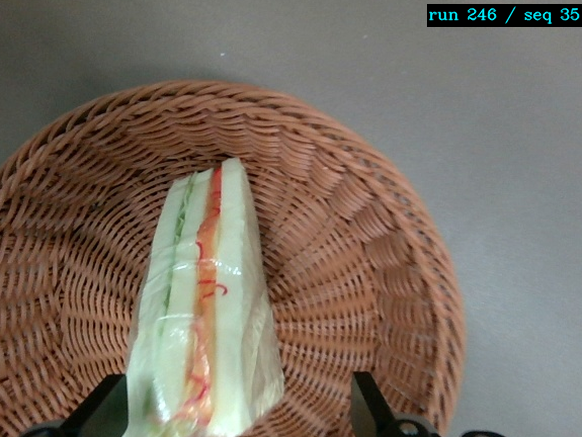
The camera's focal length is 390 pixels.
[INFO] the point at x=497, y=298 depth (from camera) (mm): 260
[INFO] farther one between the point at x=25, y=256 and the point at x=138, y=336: point at x=25, y=256
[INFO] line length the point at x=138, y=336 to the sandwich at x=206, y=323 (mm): 33
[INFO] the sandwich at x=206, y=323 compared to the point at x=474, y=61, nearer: sandwich at x=206, y=323
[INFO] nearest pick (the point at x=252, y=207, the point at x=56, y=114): point at x=252, y=207
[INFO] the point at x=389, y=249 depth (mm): 224
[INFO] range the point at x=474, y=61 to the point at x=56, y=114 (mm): 271
